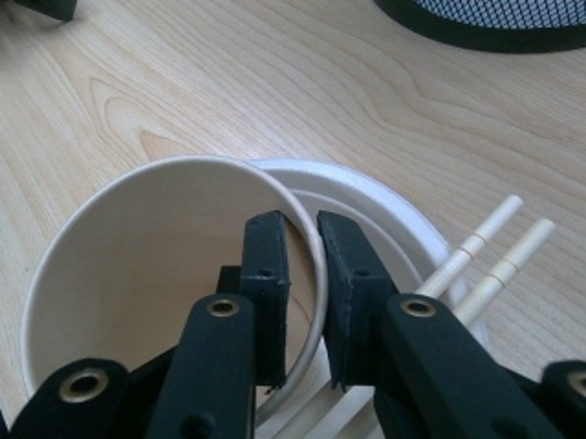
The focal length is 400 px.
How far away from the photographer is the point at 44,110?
0.249 m

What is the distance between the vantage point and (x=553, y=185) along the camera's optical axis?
181 millimetres

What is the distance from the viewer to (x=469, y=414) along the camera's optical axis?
50 millimetres

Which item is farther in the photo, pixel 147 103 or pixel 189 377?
pixel 147 103

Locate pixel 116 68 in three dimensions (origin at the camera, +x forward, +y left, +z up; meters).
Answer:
(0.257, 0.119, 0.101)

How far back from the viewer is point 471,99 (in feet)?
0.682

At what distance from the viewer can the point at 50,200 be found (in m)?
0.213

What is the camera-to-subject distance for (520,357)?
0.151 m

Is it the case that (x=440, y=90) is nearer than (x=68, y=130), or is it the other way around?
(x=440, y=90)

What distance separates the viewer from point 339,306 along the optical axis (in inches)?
3.19

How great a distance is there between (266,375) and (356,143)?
149mm

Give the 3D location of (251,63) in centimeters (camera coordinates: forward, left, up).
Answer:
(24.2, 2.6, 9.6)

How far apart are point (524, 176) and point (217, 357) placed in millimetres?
175

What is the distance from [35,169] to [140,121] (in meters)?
0.069

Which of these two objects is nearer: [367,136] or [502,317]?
[502,317]

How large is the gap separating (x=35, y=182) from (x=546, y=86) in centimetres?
28.0

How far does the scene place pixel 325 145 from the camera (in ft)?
0.677

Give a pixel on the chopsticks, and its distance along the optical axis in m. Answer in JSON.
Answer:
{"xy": [473, 244], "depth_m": 0.122}
